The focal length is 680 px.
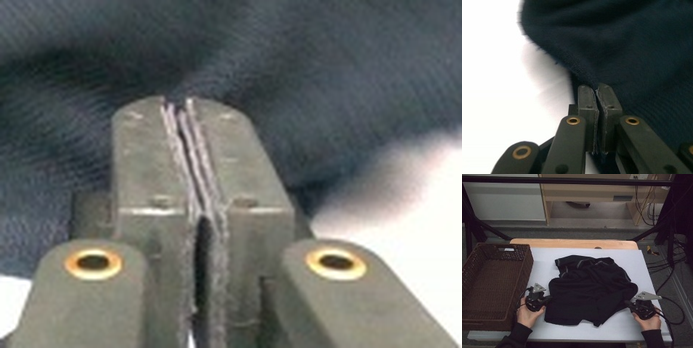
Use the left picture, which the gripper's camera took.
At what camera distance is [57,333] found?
0.063m

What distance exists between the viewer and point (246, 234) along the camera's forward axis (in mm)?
84

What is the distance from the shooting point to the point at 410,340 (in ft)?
0.218

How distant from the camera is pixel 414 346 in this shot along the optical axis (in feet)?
0.215

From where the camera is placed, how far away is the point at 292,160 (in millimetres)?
144

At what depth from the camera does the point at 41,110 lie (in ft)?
0.467
